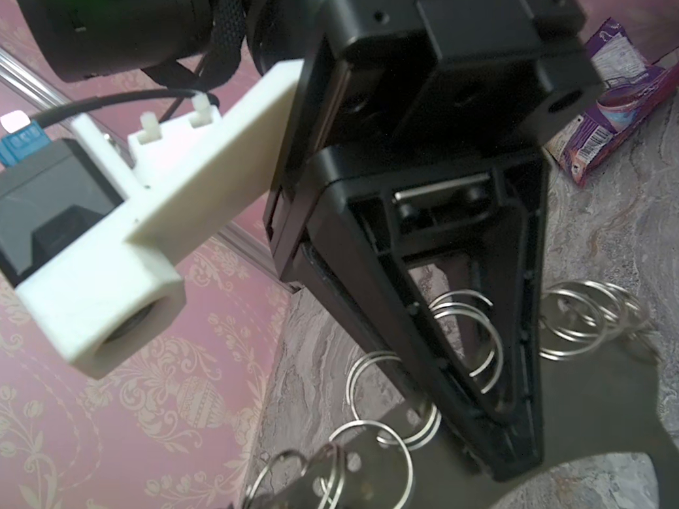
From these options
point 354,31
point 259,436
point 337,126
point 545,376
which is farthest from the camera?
point 259,436

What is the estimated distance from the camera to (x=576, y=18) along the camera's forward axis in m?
0.11

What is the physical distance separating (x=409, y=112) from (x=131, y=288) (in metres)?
0.07

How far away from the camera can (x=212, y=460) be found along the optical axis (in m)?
0.71

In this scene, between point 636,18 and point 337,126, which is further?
point 636,18

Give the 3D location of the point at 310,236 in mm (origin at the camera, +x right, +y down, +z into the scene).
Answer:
(-9, -5, 123)

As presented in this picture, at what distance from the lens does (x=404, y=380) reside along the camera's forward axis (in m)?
0.12

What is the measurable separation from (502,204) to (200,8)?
0.360ft

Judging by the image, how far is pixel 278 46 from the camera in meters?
0.14

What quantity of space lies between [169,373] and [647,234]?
664mm

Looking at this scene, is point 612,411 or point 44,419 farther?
point 44,419

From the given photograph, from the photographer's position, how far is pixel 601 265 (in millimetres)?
455

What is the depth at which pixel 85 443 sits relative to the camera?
1.916 ft

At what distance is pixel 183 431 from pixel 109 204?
69.3 cm

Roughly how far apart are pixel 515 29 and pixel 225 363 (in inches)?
30.85

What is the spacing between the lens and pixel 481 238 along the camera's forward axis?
0.449 ft

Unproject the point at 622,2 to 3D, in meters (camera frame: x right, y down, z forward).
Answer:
(0.321, -0.271, 0.575)

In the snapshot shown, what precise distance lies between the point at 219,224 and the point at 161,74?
6.7 cm

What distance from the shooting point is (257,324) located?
2.934ft

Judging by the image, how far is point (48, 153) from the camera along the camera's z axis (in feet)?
0.32

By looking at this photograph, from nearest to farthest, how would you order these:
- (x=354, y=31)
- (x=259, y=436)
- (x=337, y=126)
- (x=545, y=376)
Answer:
1. (x=354, y=31)
2. (x=337, y=126)
3. (x=545, y=376)
4. (x=259, y=436)

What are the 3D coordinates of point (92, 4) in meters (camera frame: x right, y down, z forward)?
(-0.076, -0.072, 0.130)

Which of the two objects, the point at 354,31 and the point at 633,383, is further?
the point at 633,383
